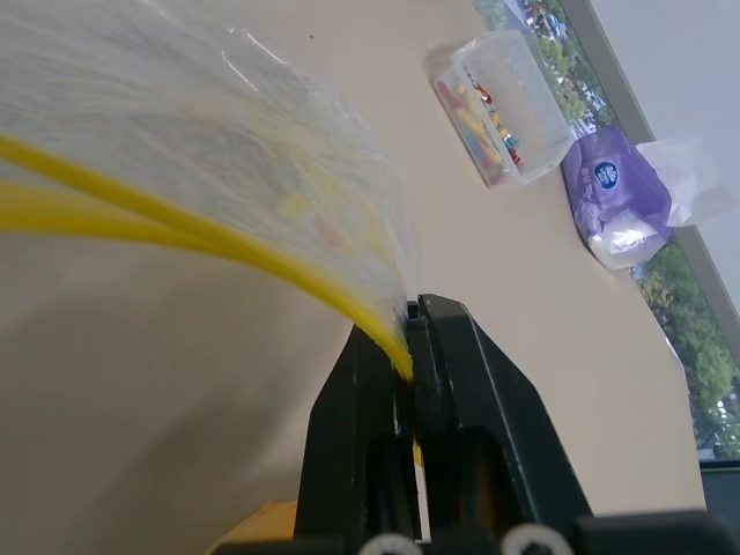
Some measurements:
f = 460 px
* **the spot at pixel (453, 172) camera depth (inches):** 11.4
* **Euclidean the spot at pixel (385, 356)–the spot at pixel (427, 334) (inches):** 0.3
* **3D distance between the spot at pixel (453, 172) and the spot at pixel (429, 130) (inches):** 1.2
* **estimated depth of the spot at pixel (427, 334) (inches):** 3.0
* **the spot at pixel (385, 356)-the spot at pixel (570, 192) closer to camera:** spot at pixel (385, 356)
